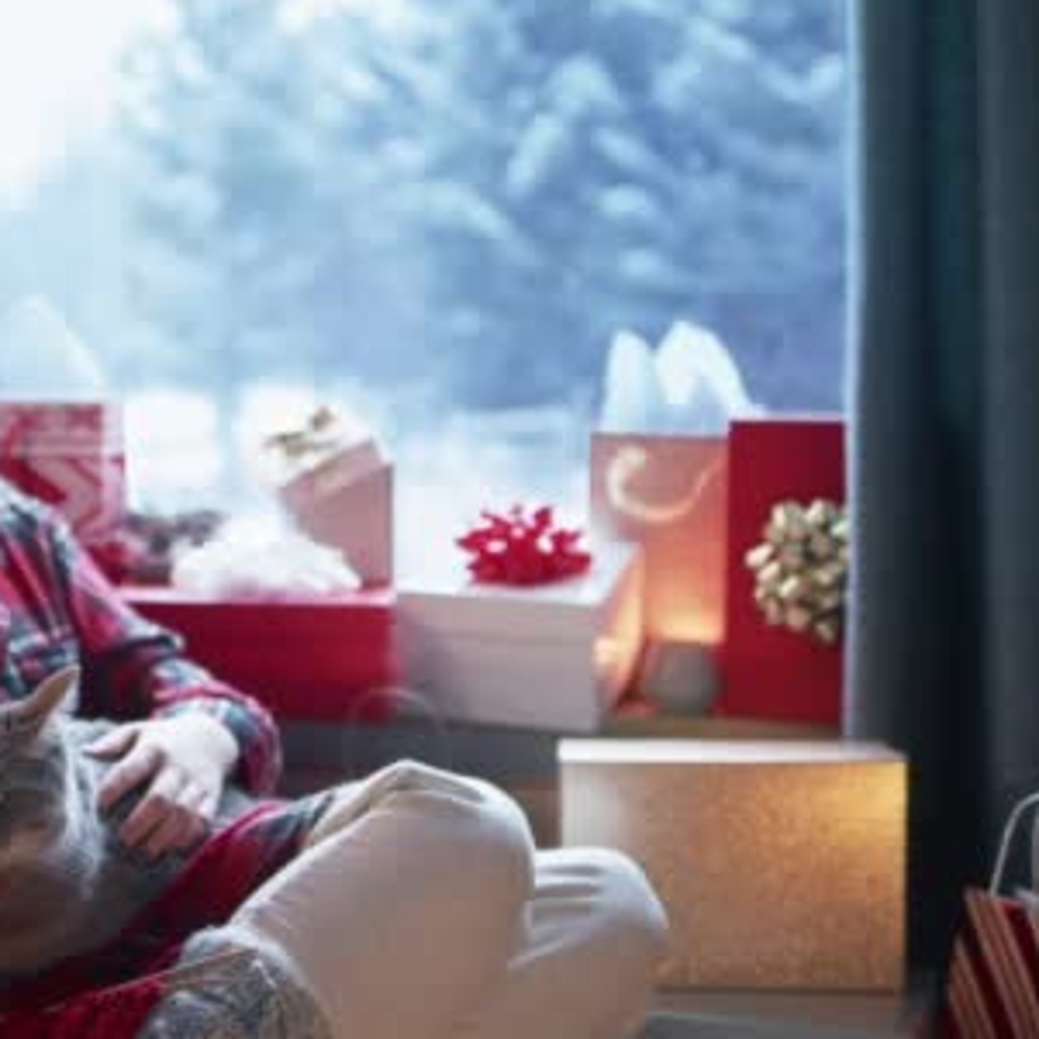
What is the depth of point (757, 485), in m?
2.105
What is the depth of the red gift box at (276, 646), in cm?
215.6
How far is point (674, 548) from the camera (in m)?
2.213
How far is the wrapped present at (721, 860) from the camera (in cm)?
188.7
